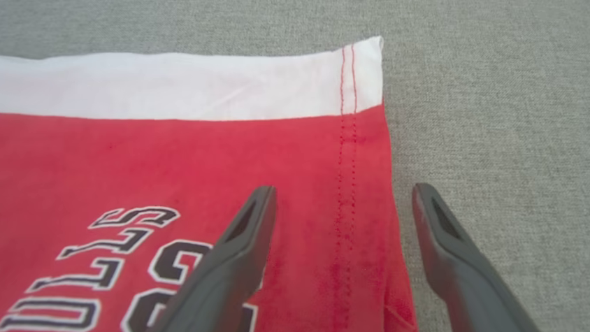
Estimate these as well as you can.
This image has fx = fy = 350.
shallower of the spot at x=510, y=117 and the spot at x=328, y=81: The spot at x=510, y=117.
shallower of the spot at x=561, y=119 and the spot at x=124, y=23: The spot at x=561, y=119.
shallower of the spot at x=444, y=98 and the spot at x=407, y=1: The spot at x=444, y=98.
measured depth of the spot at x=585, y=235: 11.2 cm.
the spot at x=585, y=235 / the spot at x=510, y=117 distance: 6.0 cm.
